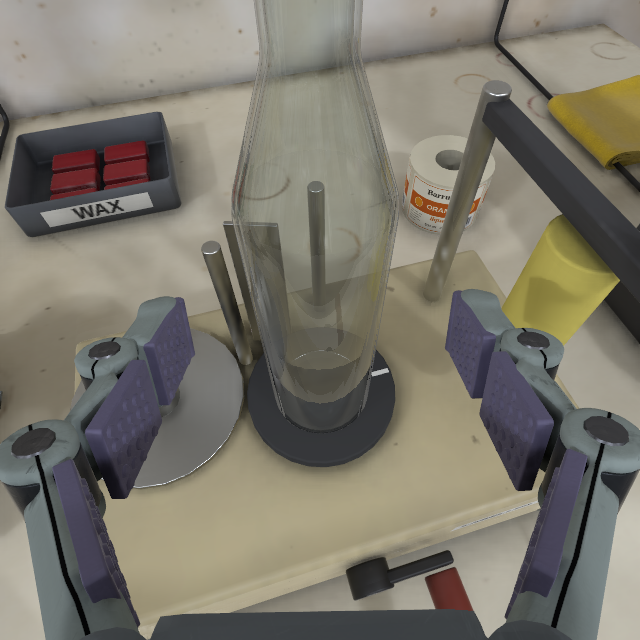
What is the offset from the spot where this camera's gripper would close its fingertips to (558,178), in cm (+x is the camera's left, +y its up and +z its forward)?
(-10.0, 6.5, 4.5)

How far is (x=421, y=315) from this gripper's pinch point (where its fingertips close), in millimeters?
222

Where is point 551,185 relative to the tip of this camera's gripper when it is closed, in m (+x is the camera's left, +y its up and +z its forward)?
(-0.100, 0.063, 0.049)

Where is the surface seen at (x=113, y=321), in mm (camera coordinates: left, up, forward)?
(232, -2, 494)

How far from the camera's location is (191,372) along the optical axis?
0.317 m

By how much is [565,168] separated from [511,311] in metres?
0.069

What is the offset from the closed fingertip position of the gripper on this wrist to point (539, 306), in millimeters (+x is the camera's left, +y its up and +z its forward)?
(-100, 12, 61)

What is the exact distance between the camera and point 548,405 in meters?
0.098

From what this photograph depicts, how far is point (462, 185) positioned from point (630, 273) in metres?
0.120

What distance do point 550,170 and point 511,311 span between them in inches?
2.67

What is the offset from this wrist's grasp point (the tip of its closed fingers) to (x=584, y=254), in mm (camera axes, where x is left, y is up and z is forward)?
(-107, 32, 38)

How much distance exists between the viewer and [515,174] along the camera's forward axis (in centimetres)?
62.5

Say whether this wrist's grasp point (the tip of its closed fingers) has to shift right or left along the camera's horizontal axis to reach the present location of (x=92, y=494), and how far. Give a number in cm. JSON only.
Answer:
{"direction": "left", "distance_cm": 4.9}

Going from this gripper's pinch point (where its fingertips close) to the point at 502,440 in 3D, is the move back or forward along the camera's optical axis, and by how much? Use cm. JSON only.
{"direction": "back", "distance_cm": 3.3}

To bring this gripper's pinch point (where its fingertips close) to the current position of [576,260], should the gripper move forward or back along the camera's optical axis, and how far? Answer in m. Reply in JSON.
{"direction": "forward", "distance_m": 0.036}

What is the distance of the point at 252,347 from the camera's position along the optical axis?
0.333 meters

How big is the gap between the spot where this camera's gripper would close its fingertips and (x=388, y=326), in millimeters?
208

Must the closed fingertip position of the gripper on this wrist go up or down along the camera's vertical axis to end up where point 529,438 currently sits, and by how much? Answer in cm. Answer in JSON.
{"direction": "down", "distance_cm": 2.0}

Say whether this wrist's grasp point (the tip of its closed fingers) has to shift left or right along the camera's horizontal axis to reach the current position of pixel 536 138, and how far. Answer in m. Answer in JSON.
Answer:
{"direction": "right", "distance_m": 0.098}

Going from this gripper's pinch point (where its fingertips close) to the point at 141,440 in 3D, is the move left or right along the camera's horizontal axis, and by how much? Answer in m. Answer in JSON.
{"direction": "left", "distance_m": 0.044}
